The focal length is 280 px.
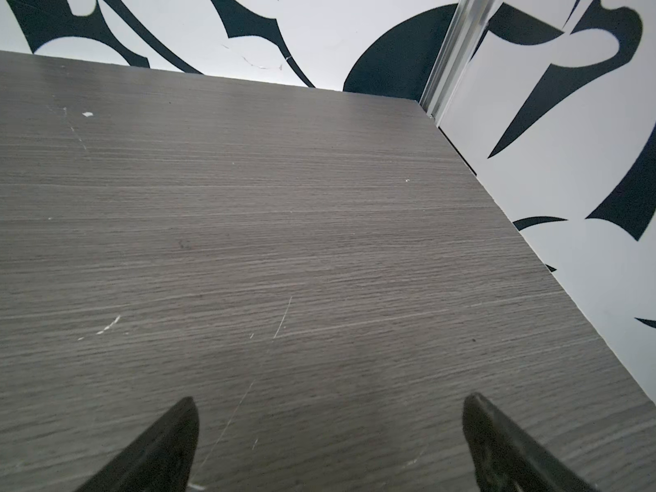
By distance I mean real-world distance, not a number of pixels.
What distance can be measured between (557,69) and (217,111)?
0.366 metres

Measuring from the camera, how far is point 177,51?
0.353 metres

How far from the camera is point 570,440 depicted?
0.156 meters

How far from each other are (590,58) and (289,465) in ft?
1.288

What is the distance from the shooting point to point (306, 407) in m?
0.142

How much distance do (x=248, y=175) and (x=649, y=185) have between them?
0.342 m

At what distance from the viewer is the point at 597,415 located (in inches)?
6.63

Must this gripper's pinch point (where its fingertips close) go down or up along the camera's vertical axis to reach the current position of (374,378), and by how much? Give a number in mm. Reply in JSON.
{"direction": "down", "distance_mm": 21}

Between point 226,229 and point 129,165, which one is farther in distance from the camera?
point 129,165

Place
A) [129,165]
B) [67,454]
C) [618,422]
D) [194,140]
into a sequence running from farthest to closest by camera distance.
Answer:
[194,140]
[129,165]
[618,422]
[67,454]

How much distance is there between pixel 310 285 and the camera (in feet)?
0.612

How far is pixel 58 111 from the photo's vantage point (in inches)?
10.22

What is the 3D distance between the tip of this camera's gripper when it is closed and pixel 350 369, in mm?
65

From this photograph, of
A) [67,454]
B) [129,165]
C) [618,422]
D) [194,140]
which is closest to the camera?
[67,454]

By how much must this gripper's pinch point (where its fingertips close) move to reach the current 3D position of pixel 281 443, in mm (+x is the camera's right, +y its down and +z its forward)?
(-25, 38, 38)

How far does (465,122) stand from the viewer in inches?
15.58

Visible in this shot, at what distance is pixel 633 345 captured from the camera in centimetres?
23.5

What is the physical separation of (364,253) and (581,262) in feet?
0.770

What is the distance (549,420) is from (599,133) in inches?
9.74

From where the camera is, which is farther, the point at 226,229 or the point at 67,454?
the point at 226,229

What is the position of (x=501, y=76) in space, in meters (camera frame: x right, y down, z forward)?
(0.221, -0.202, 0.337)

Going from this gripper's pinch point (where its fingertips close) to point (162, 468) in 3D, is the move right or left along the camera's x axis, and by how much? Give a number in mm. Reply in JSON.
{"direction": "left", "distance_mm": 47}

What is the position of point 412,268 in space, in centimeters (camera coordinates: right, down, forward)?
(6.7, 1.6, 21.3)

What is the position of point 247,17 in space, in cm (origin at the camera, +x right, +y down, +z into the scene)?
(-9.9, -26.4, 34.2)

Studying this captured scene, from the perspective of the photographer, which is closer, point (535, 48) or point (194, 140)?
point (194, 140)

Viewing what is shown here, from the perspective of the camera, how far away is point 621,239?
23.8 cm

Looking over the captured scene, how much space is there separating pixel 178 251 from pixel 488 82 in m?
0.411
